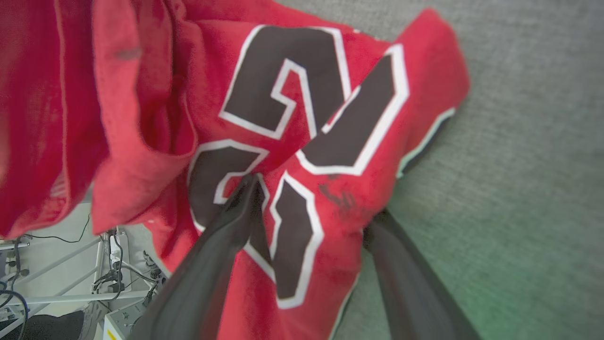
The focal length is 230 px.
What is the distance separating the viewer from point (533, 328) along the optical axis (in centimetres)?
6.0

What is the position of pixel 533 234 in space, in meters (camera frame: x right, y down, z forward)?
(0.062, 0.018, 0.058)

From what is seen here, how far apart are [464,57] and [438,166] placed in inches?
1.24

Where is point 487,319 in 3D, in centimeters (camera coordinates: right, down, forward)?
(5.8, 4.8, 6.8)

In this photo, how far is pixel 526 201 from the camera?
0.058 metres

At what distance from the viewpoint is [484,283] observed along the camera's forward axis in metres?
0.067

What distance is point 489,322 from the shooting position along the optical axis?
0.068m

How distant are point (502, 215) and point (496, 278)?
20mm

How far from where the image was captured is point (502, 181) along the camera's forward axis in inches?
2.38

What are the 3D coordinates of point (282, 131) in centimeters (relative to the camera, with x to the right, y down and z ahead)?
(-0.7, -1.4, 9.4)

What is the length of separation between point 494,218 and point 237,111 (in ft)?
0.303

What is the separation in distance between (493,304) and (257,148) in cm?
9.6

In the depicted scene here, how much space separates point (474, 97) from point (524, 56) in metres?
0.014

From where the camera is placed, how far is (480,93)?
61 mm

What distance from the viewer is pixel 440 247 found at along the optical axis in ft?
0.239

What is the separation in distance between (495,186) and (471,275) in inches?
1.14

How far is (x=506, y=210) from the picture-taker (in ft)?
0.200

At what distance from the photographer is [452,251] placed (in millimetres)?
71
